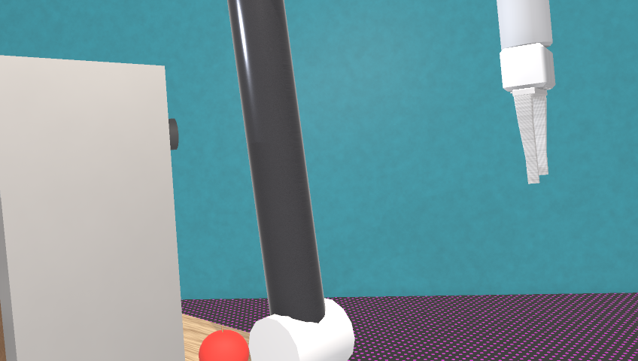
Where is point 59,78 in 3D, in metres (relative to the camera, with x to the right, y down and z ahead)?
(-0.241, -0.095, 0.567)

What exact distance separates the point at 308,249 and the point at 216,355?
25.7 cm

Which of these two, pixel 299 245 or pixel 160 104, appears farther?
pixel 299 245

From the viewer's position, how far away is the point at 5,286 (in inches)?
20.97

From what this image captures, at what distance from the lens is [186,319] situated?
1322mm

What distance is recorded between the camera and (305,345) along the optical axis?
835 mm

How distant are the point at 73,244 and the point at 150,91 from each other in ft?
0.607

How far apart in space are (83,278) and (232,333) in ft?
1.479

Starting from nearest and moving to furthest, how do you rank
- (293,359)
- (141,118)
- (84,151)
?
(84,151)
(141,118)
(293,359)

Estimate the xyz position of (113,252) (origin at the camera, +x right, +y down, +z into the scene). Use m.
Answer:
(-0.210, 0.074, 0.624)

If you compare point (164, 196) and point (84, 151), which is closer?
point (84, 151)

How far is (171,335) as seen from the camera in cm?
69.6

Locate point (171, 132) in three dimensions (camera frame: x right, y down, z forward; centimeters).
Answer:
(-37.1, -12.0, 153.7)

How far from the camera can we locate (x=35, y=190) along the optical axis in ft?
1.800

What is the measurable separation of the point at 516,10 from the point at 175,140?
1100 mm

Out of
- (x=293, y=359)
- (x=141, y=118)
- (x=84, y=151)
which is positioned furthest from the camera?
(x=293, y=359)

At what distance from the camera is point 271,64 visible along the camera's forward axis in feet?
2.801

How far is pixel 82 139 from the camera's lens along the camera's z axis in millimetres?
589

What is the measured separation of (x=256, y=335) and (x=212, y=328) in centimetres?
40.5

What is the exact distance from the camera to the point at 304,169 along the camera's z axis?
0.880 meters

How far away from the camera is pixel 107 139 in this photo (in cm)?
61.5

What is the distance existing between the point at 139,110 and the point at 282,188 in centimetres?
26.4
